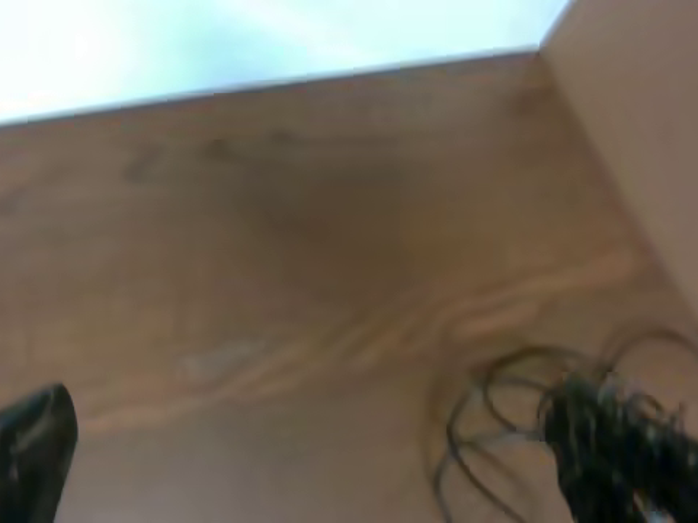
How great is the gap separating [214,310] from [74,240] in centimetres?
15.9

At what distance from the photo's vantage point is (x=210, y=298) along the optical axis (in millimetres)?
451

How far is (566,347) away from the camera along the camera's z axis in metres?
0.505

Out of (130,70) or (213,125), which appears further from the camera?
(213,125)

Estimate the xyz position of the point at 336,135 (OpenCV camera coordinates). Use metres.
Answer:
(-0.016, -0.148, 0.556)

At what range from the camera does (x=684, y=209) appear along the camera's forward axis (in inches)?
21.34

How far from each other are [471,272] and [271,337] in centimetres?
22.5

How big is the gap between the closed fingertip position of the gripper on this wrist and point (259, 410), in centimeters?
34.9

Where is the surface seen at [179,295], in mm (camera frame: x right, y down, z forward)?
(-165, 33, 447)

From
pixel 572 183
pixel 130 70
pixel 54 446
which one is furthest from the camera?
pixel 572 183

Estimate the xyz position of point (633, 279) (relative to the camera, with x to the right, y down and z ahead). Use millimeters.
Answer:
(313, 20, 554)

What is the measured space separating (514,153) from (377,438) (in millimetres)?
376

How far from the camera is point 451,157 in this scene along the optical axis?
57.5 centimetres

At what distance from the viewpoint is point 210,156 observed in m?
0.513

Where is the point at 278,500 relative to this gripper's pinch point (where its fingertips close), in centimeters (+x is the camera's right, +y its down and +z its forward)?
(-5.1, 16.9, 30.2)

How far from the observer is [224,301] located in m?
0.453

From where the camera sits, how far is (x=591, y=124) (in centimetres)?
62.5

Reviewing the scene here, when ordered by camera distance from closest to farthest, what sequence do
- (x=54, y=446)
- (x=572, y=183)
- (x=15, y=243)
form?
1. (x=54, y=446)
2. (x=15, y=243)
3. (x=572, y=183)

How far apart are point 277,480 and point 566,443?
14.14 inches

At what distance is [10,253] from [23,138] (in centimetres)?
13.7

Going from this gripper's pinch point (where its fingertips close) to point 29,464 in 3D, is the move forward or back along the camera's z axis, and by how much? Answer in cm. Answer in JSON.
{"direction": "back", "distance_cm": 2.0}

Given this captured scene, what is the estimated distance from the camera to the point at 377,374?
1.494 feet

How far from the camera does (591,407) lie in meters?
0.087

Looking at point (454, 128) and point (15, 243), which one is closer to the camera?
point (15, 243)

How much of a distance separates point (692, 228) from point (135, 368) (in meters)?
0.588

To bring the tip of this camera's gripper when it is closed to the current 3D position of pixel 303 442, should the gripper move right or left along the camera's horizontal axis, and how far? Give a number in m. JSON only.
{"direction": "left", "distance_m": 0.032}

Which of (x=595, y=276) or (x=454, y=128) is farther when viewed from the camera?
(x=454, y=128)
